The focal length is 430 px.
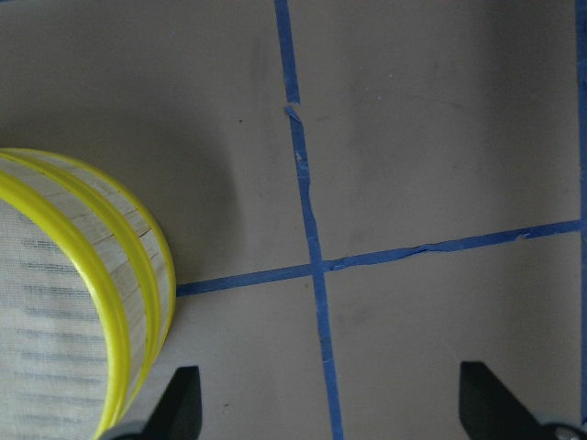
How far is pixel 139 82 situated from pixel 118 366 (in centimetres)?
20.5

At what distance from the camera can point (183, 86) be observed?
0.322 meters

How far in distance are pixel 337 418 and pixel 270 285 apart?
13.9 cm

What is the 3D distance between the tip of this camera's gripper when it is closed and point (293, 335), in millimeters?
208

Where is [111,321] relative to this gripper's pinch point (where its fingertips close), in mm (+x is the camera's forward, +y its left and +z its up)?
(60, 107, 5)

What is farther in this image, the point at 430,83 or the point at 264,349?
the point at 264,349

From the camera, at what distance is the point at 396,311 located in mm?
368

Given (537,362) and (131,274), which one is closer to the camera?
(131,274)

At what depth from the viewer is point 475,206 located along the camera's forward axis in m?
0.357

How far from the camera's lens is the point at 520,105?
0.345 metres

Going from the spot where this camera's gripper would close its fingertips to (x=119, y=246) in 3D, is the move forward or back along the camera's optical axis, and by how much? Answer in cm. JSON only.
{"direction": "forward", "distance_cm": 9.7}

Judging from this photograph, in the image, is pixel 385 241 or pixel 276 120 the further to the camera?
pixel 385 241

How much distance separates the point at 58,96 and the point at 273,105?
160 millimetres

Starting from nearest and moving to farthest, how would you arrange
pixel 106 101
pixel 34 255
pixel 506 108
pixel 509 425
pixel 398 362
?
pixel 509 425, pixel 34 255, pixel 106 101, pixel 506 108, pixel 398 362

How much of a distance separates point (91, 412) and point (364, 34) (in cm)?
32.3

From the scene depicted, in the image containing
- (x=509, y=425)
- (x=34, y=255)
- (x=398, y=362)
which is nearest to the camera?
(x=509, y=425)

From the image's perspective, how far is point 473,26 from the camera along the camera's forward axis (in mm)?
332

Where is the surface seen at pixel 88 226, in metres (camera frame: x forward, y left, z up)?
(0.235, 0.114, -0.004)

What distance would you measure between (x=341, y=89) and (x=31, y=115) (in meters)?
0.235

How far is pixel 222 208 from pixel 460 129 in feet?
0.664

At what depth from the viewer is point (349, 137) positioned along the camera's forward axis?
0.339m

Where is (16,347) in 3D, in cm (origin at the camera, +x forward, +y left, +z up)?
(25.6, 16.8, -7.7)

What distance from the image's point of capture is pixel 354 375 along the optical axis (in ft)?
1.231

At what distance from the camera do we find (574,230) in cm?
36.8

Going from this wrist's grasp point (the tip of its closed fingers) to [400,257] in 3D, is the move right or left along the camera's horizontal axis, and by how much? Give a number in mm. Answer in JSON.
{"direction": "right", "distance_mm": 77}

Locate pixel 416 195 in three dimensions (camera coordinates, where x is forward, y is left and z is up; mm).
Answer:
(351, -100, 20)

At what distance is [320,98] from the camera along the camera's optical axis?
33.2 cm
